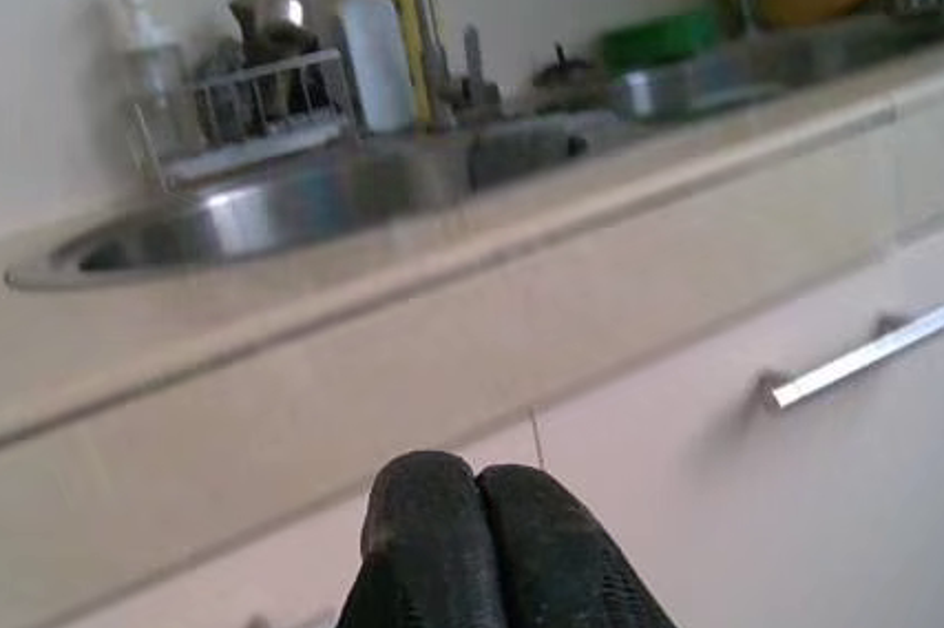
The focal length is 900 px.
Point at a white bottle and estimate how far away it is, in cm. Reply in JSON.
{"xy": [368, 16], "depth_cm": 85.2}
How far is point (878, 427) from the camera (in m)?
0.531
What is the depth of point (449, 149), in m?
0.799
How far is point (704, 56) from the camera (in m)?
0.960
